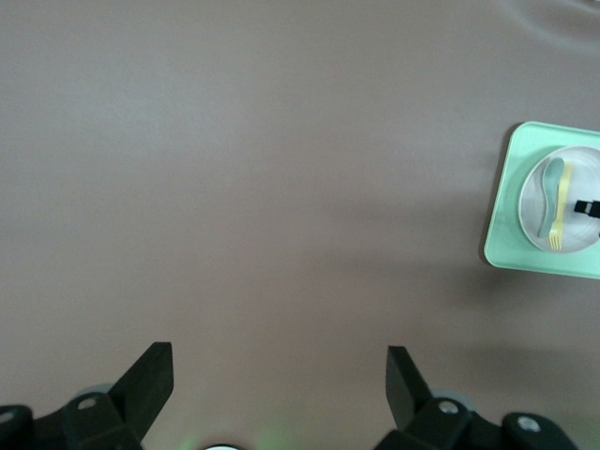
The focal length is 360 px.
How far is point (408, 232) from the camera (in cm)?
66.2
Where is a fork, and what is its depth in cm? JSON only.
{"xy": [555, 238], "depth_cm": 66.3}
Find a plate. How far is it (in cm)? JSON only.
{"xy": [582, 229], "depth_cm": 66.9}
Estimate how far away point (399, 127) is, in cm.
62.6
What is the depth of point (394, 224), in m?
0.66
